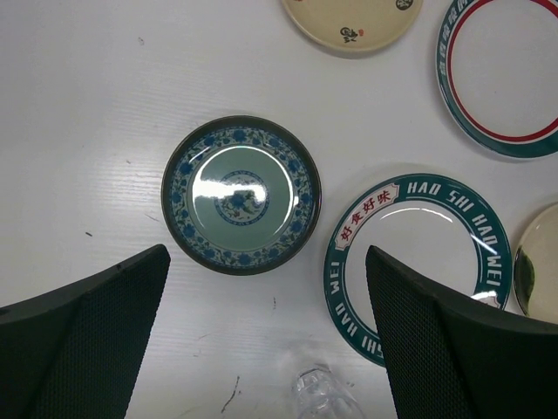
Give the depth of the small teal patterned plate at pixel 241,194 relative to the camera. 13.2 inches.
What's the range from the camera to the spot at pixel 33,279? 12.6 inches.
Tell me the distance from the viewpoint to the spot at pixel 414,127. 14.0 inches.
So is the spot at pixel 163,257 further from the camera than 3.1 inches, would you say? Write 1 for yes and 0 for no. 1
